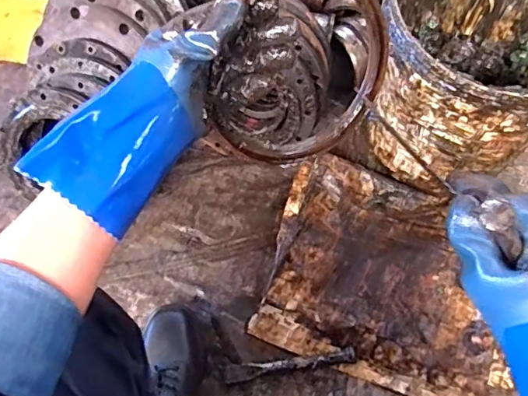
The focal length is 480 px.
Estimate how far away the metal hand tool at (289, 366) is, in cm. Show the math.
Opposite edges: (223, 376), (354, 351)
Real size parallel to the image plane: about 21.1 cm
Apparent size = sqrt((354 - 223)^2 + (376 - 351)^2) = 133 px
Depth = focal length * real size / apparent size = 480 * 21.1 / 133 = 76.2 cm
